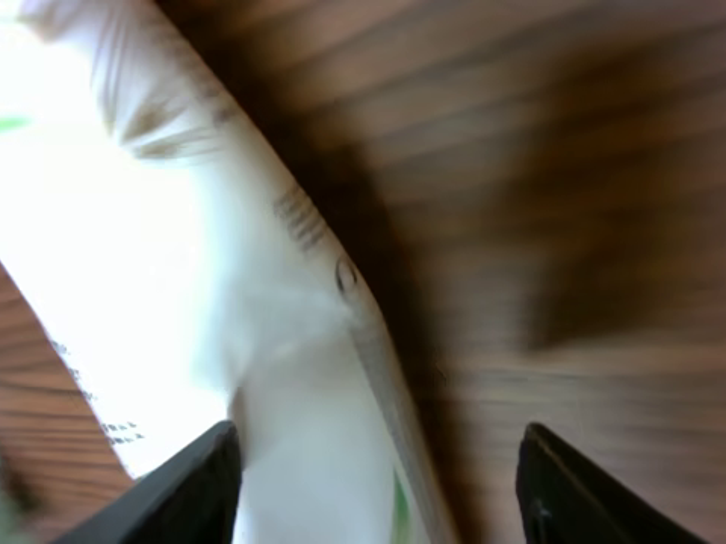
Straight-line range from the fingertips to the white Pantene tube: 2.2 inches.
